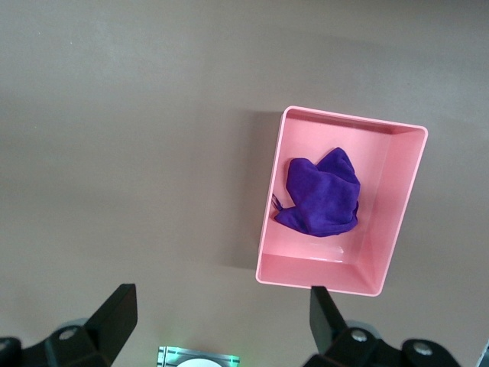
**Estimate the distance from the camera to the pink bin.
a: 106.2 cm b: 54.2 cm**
b

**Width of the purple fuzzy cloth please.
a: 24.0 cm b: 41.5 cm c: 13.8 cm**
c

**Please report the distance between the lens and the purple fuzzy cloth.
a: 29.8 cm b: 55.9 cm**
b

